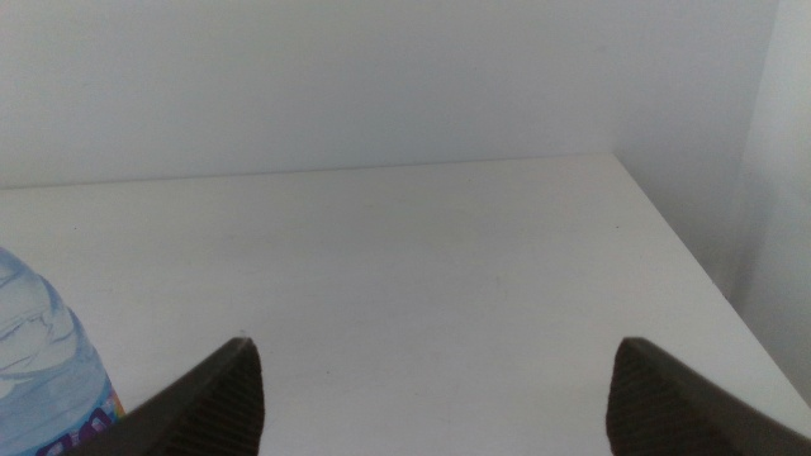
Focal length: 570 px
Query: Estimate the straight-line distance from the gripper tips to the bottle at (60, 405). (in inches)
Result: It measures 7.6 in.
